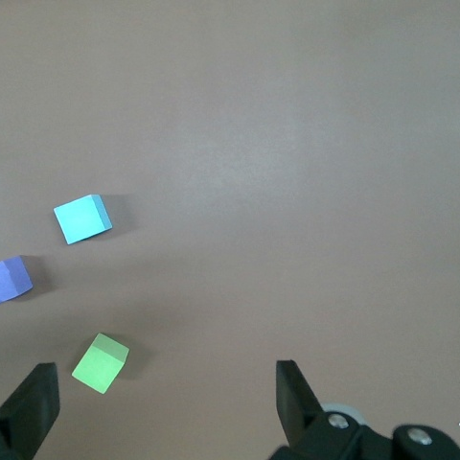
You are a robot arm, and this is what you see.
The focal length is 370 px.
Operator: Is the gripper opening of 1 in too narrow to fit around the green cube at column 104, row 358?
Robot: yes
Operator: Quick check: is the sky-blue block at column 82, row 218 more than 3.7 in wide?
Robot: no
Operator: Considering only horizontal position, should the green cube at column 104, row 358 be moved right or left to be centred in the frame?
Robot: right
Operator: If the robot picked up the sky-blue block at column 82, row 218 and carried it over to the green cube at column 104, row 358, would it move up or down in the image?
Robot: down
